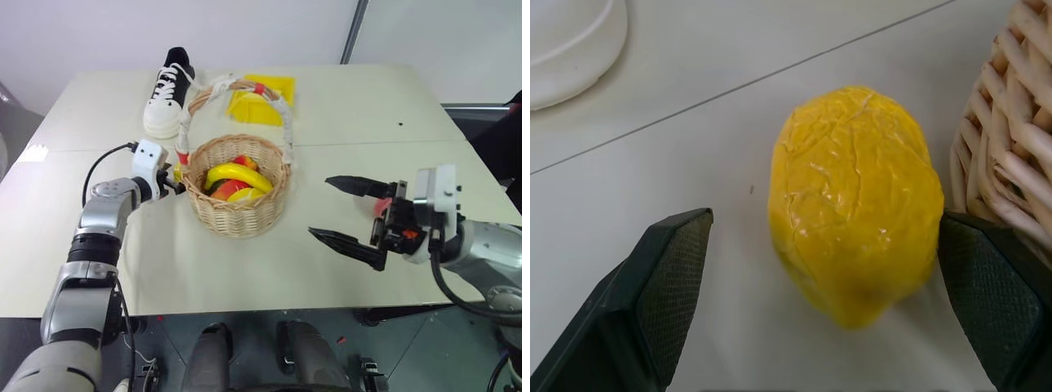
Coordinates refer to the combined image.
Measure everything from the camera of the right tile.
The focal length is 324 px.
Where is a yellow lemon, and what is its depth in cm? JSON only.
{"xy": [856, 205], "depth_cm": 7.5}
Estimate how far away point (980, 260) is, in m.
0.073
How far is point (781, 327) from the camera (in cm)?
9.5
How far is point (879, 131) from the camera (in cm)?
8.5
